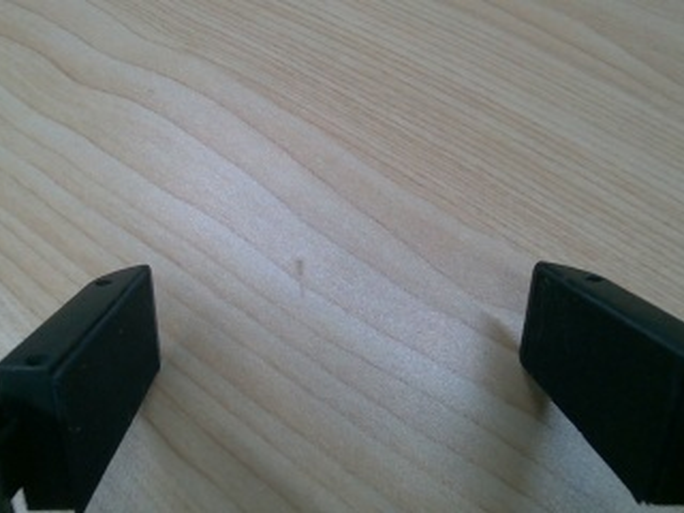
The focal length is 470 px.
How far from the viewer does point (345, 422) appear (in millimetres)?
96

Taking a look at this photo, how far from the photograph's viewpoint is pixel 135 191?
0.390 ft

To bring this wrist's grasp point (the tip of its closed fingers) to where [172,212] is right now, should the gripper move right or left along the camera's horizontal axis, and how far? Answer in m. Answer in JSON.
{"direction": "left", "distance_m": 0.042}

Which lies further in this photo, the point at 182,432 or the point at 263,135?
the point at 263,135

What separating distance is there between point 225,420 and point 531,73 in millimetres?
137

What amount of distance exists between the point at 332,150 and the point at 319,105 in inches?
0.71

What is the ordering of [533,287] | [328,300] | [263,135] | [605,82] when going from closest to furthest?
[533,287] → [328,300] → [263,135] → [605,82]

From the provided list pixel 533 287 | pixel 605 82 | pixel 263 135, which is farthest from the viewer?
pixel 605 82

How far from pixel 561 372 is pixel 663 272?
6.0cm

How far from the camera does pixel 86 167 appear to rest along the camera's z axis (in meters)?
0.121

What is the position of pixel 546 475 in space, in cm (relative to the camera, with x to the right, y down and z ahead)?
(4.0, 4.3, 9.5)

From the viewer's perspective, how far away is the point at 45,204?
4.52 inches

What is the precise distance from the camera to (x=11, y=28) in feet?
0.481

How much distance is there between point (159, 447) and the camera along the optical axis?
0.296ft

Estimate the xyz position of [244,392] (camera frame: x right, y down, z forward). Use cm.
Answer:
(-2.1, 2.9, 9.7)

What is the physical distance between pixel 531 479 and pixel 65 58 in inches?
6.80

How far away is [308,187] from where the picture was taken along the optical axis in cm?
12.4

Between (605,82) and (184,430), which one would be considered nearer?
(184,430)

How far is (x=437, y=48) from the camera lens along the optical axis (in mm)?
156

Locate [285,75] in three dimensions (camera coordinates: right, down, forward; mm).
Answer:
(-18, -57, 144)

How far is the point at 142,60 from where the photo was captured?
143 mm

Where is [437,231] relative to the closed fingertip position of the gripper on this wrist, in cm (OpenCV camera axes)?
(2.6, -1.3, 0.8)

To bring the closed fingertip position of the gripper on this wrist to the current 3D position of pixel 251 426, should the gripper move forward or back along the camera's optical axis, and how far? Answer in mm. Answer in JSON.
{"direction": "back", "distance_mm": 19}

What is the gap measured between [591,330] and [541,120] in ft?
0.292

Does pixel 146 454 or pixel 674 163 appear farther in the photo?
pixel 674 163

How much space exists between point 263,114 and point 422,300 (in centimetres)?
7.1

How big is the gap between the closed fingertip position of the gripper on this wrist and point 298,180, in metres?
0.031
